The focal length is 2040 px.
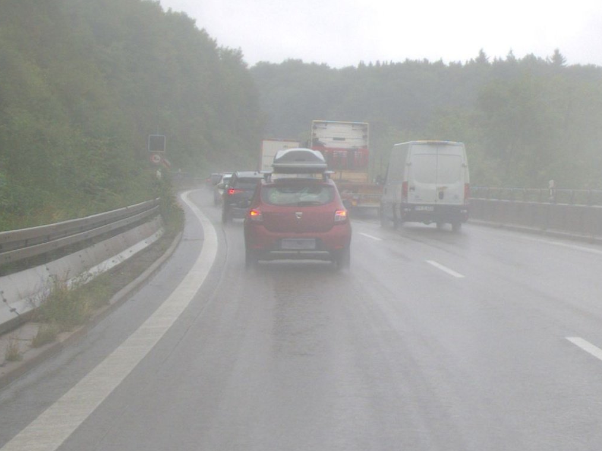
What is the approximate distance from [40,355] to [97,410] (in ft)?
9.74

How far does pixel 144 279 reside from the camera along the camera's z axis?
27197 millimetres

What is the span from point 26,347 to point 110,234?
600 inches

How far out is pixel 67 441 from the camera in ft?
38.7

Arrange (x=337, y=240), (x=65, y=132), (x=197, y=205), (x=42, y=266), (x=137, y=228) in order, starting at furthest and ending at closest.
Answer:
1. (x=197, y=205)
2. (x=65, y=132)
3. (x=137, y=228)
4. (x=337, y=240)
5. (x=42, y=266)

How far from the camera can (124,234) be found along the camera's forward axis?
104 feet

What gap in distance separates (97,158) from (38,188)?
709 inches

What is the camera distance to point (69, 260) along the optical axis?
23897 mm

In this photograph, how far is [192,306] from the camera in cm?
2384

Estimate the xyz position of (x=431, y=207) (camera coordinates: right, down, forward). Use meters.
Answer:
(3.64, -0.50, 56.88)

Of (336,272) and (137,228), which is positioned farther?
(137,228)

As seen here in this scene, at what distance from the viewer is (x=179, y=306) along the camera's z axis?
23849 millimetres

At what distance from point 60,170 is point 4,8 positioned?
13.7 meters

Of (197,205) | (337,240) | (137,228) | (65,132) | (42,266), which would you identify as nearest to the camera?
(42,266)

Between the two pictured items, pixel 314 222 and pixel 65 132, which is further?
pixel 65 132

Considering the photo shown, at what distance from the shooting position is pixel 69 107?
56.4 meters

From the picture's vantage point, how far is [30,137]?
138 ft

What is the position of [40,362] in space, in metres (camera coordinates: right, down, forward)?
(-2.01, 1.05, 15.79)

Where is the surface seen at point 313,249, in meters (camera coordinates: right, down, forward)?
(0.20, 0.37, 31.92)

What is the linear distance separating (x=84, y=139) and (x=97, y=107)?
10894mm

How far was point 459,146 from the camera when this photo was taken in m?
56.9

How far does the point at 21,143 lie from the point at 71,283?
2207cm
